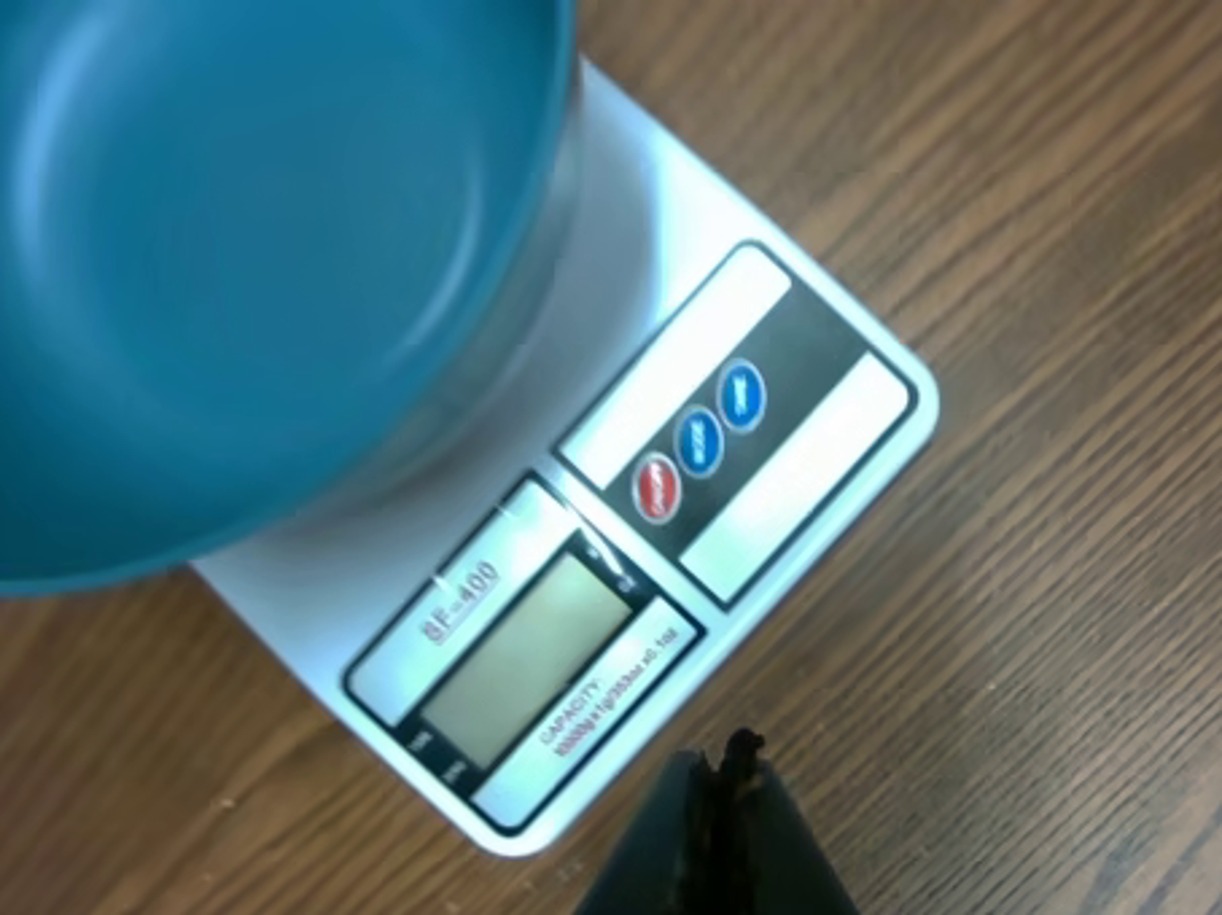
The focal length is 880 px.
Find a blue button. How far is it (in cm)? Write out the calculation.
Position in the image: (741, 399)
Endpoints: (741, 361), (741, 431)
Span in the image = 431 - 361 = 70 px
True span: about 1.6 cm
Distance from the camera = focal length * true span / span in the image = 880 * 1.6 / 70 = 20.1 cm
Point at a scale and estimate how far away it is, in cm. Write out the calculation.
Position in the image: (501, 614)
Endpoints: (339, 716), (776, 230)
Span in the image = sqrt((776 - 339)^2 + (716 - 230)^2) = 654 px
True span: about 15.1 cm
Distance from the camera = focal length * true span / span in the image = 880 * 15.1 / 654 = 20.3 cm
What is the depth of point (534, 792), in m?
0.201
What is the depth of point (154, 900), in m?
0.223
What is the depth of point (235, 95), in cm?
19.4
